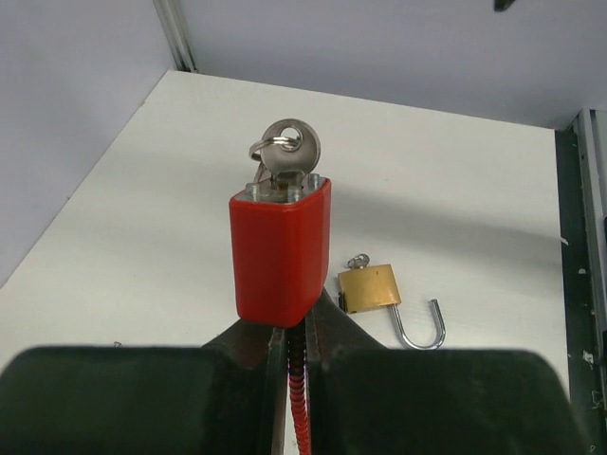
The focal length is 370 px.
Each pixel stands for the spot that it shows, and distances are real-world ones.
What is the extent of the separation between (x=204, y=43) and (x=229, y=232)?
0.428m

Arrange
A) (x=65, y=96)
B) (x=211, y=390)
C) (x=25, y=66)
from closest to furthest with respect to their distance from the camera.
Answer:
(x=211, y=390), (x=25, y=66), (x=65, y=96)

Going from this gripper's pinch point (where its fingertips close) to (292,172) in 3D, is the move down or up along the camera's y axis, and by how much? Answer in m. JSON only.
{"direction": "up", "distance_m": 0.034}

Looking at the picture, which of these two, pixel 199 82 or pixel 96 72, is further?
pixel 199 82

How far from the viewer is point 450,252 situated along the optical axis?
18.88 inches

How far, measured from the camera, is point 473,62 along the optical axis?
59.3cm

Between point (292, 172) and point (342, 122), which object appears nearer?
point (292, 172)

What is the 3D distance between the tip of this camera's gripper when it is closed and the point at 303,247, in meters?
0.068

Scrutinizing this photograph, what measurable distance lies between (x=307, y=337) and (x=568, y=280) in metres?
0.500

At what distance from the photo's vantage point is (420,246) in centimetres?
48.6

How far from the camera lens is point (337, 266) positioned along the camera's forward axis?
0.477 meters

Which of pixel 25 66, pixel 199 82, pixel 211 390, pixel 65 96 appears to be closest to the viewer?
pixel 211 390

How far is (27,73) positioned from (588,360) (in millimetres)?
754

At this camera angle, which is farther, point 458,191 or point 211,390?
point 458,191

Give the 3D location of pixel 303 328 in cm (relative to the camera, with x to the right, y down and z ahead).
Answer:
(0.0, 2.5, 9.7)

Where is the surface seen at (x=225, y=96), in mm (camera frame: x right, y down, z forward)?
(-146, -249, 669)

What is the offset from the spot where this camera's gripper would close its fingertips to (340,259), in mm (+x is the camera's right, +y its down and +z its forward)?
(50, 16, 333)

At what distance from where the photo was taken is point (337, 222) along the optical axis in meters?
0.513

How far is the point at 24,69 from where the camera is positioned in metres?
0.455

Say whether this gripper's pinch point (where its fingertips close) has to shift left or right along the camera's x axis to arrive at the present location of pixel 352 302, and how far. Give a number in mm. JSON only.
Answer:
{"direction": "right", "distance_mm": 59}

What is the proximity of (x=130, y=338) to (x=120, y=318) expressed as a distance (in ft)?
0.102

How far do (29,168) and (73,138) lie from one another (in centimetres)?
8.1

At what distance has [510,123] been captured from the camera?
598 millimetres

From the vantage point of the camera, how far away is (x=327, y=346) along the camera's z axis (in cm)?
7.6

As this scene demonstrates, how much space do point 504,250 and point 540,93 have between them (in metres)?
0.313

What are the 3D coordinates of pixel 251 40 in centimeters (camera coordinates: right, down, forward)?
(-9.9, -35.6, 67.6)

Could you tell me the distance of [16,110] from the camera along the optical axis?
457mm
